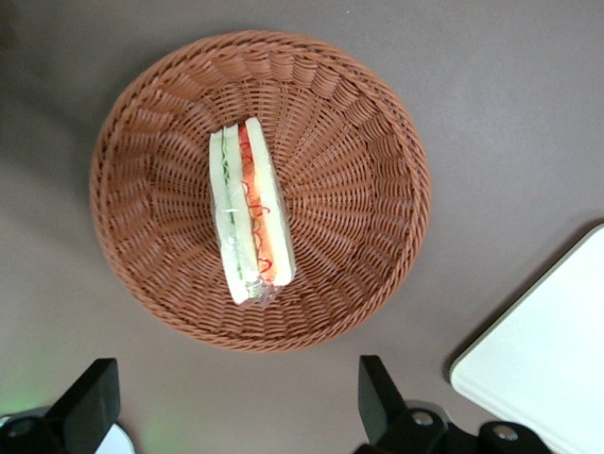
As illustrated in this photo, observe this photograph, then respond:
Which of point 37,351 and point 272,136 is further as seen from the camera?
point 37,351

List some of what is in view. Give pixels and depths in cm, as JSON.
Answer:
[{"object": "sandwich", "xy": [248, 214], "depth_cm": 32.1}, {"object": "cream tray", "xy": [554, 359], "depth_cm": 50.6}, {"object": "round reddish-brown basket", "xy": [364, 179], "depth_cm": 39.4}]

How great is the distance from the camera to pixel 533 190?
423 millimetres

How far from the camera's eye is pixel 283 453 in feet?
1.789

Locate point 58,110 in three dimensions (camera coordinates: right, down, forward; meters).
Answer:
(-0.221, -0.106, 0.367)

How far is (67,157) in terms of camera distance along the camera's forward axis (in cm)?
38.3

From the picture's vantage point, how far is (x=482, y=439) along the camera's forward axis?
100mm

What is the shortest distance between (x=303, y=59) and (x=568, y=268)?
36.6cm

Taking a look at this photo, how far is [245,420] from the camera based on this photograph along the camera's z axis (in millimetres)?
520

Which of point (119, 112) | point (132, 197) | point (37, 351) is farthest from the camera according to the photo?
point (37, 351)

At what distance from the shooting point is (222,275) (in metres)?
0.424

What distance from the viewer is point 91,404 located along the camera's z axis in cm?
12.2

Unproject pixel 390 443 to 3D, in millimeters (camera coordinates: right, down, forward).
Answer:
(20, 49, 94)

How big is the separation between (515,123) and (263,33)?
0.828 ft

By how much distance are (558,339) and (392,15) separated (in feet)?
1.355

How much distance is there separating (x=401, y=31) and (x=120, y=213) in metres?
0.296

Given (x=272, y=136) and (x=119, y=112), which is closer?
(x=119, y=112)

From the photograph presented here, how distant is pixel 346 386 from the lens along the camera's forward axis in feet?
1.667
